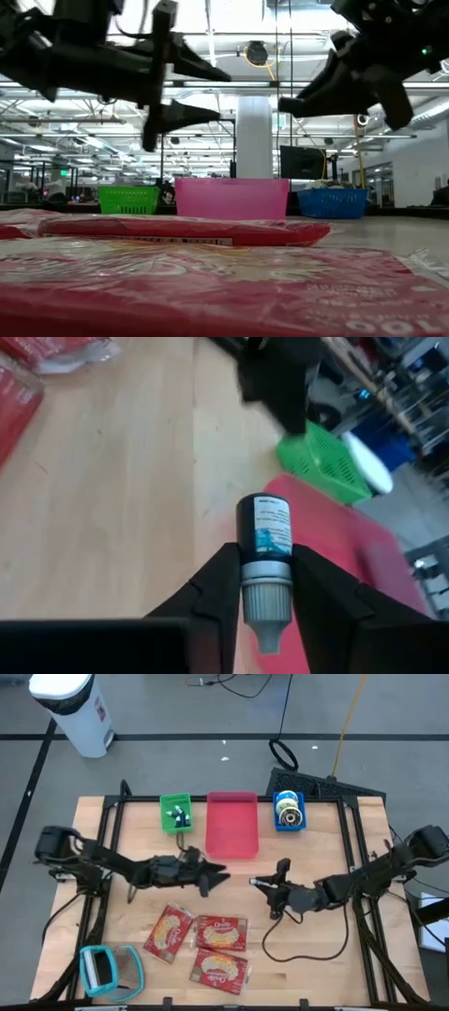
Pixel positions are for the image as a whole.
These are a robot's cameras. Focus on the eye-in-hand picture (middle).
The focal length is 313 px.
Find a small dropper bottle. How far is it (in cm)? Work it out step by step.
Position in the image: (262, 558)
Edge pixels: (264, 494), (264, 654)
Span in pixels = 654 - 494 = 160 px
Physical span ≈ 4.9 cm
Distance from the camera = focal length × physical span / span in pixels = 313 × 4.9 / 160 = 9.6 cm
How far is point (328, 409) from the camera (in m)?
0.684
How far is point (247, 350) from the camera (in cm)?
22.0
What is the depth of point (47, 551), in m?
0.196
